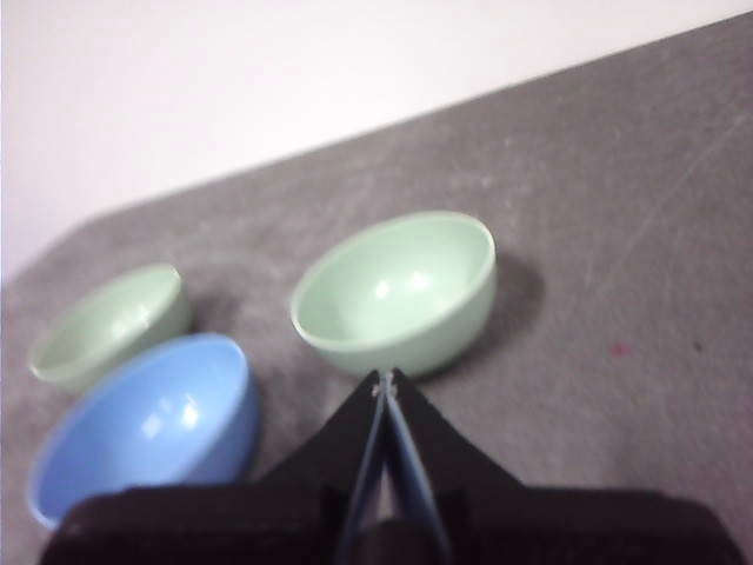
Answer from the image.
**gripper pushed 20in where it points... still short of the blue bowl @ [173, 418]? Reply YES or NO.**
NO

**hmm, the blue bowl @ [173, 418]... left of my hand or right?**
Left

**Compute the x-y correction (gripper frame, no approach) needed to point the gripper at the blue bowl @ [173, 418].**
Left: 6.0in; down: 6.2in

